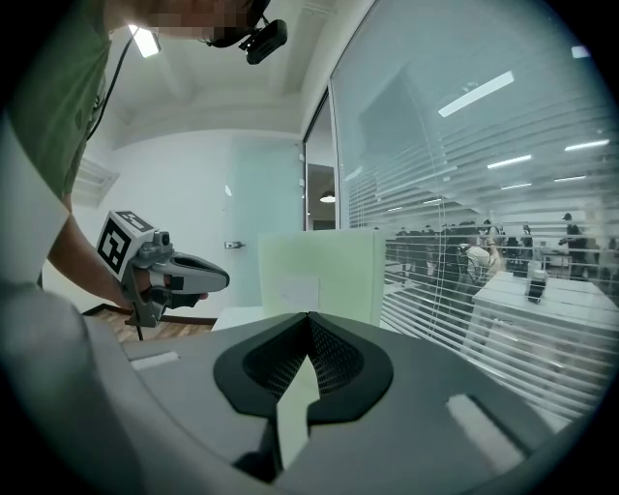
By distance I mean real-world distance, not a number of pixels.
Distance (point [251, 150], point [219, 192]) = 0.62 metres.
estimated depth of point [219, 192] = 1.38 metres.
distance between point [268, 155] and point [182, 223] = 1.24 metres.
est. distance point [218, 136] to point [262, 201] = 1.02 metres.
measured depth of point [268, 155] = 1.51 metres.
